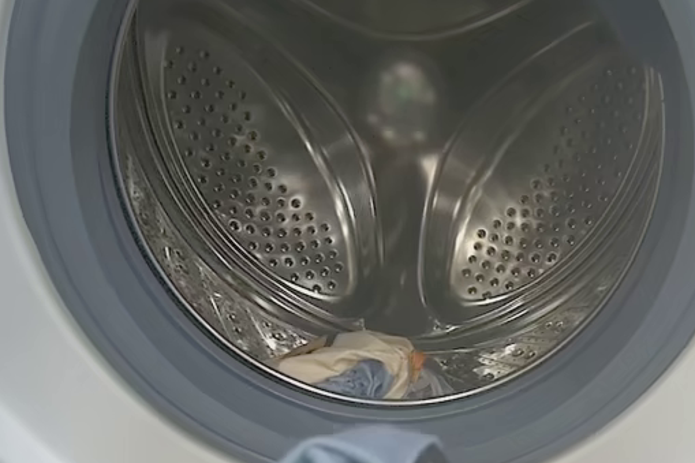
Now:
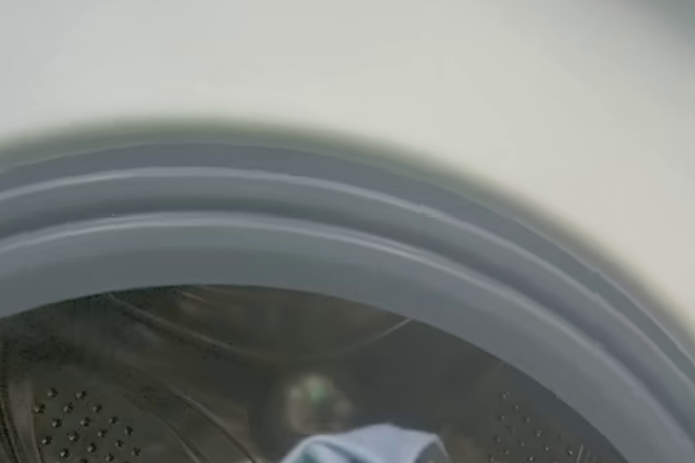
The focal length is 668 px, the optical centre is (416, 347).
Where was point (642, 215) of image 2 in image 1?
out of view
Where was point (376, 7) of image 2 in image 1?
out of view
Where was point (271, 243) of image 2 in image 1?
out of view
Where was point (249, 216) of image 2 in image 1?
out of view
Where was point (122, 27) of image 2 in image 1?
out of view
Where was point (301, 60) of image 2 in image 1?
out of view
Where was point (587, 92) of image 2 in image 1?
out of view
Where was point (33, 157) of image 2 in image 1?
out of view
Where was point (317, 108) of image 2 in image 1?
out of view
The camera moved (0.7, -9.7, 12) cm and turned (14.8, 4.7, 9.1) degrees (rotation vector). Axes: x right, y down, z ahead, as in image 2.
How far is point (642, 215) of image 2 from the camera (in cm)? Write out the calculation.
Same point in image 1: out of view, so can't triangulate
Depth by eye ≈ 13.9 cm
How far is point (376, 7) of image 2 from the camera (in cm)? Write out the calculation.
Same point in image 1: out of view, so can't triangulate
Depth by eye ≈ 12.2 cm
